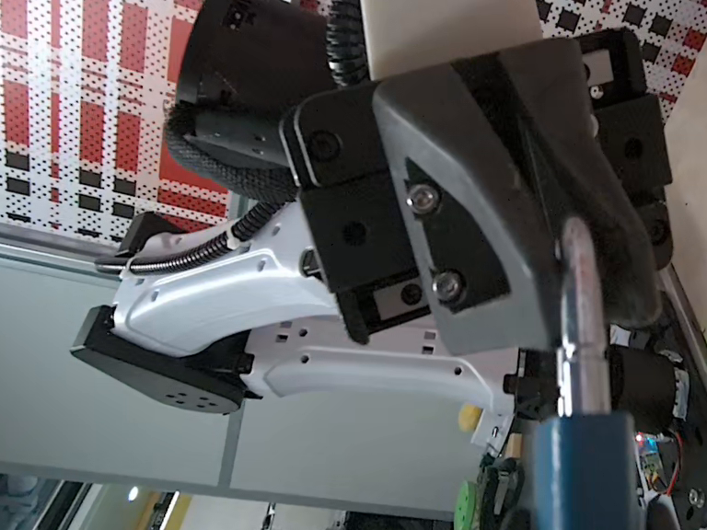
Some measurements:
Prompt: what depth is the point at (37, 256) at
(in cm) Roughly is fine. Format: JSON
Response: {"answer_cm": 88}

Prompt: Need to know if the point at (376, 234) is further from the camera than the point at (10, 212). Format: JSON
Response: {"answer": false}

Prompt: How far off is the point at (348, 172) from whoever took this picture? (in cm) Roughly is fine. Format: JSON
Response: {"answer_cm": 17}

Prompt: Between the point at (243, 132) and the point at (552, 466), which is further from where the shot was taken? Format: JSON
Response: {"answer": "point at (243, 132)"}

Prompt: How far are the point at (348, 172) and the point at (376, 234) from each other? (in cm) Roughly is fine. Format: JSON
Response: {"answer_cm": 2}

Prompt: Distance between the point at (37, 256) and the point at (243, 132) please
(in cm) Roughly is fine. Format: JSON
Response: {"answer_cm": 71}

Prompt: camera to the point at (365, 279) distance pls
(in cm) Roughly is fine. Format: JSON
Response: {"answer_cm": 18}

